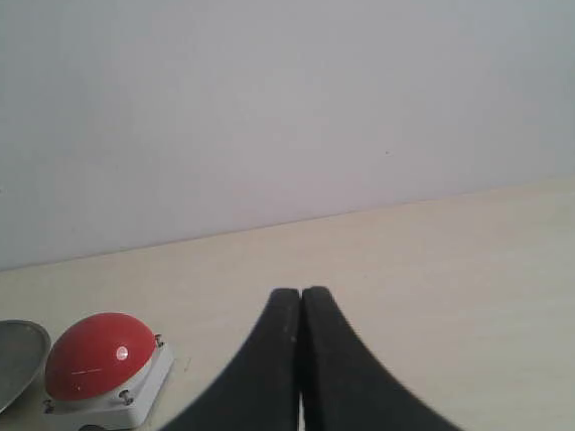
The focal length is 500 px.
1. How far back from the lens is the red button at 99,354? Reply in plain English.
Roughly 41.6cm.
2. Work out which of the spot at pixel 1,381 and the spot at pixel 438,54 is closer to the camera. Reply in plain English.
That's the spot at pixel 1,381.
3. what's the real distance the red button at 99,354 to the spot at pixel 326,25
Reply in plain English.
Looks like 43.3cm.
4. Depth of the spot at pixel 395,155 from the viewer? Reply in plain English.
About 66.1cm from the camera.
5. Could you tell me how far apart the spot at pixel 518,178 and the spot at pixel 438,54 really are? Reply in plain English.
It comes to 20.5cm.
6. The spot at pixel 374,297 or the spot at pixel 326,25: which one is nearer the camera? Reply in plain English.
The spot at pixel 374,297 is nearer the lens.
